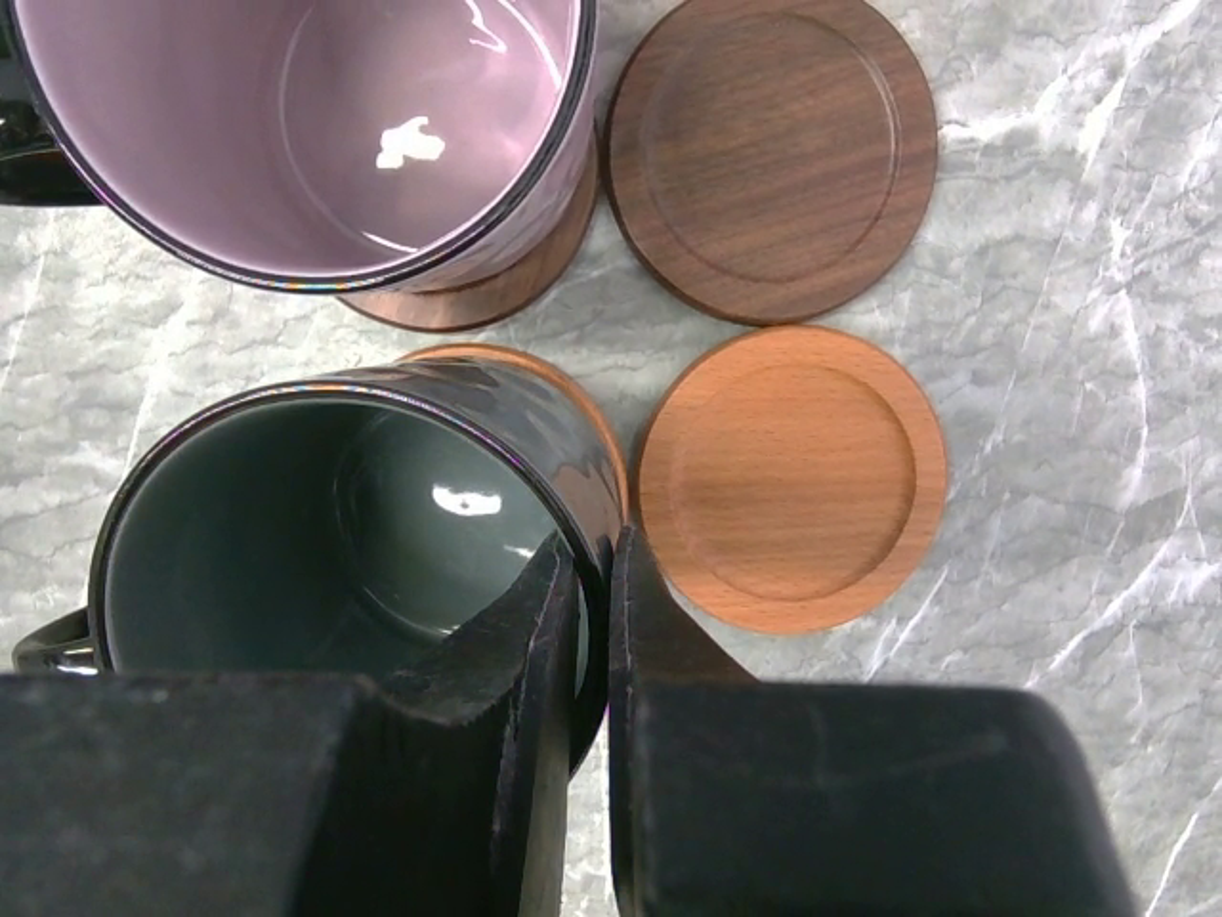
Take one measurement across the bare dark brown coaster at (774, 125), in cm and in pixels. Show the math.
Real span ≈ 8.8 cm
Edges: (608, 162), (934, 162)
Span in the image = 934 − 608 = 326 px
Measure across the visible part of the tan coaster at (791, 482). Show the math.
Real span ≈ 8.9 cm
Edges: (737, 340), (849, 620)
Span in the image = √((849 − 737)² + (620 − 340)²) = 302 px
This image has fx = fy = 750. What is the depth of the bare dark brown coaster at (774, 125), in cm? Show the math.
Distance from the camera = focal length × real span / span in the image = 750 × 8.8 / 326 = 20.2 cm
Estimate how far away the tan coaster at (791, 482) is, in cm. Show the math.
Distance from the camera = focal length × real span / span in the image = 750 × 8.9 / 302 = 22.1 cm
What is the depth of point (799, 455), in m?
0.214
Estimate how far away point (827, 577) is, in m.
0.220
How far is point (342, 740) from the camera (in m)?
0.033
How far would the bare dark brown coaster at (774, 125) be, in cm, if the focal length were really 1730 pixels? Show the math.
Distance from the camera = focal length × real span / span in the image = 1730 × 8.8 / 326 = 46.7 cm
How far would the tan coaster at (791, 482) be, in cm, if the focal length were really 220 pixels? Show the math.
Distance from the camera = focal length × real span / span in the image = 220 × 8.9 / 302 = 6.5 cm
